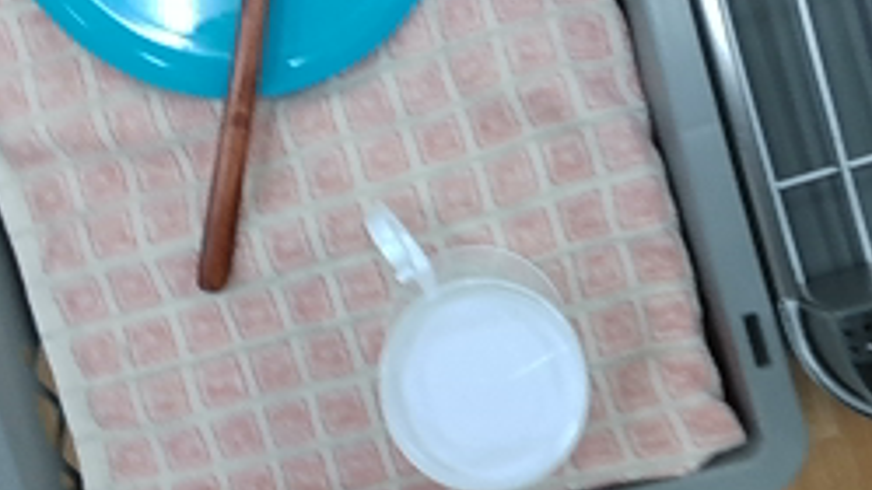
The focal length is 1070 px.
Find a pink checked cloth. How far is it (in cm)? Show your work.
Pixel: (239, 460)
Opposite edges: (7, 227), (633, 62)
Span in the image = √((633 − 7)² + (227 − 62)²) = 647 px
Physical span ≈ 24.9 cm
Distance from the camera = focal length × physical span ÷ span in the image = 1070 × 24.9 ÷ 647 = 41.2 cm
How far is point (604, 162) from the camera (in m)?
0.393
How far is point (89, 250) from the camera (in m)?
0.416
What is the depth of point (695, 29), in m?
0.371
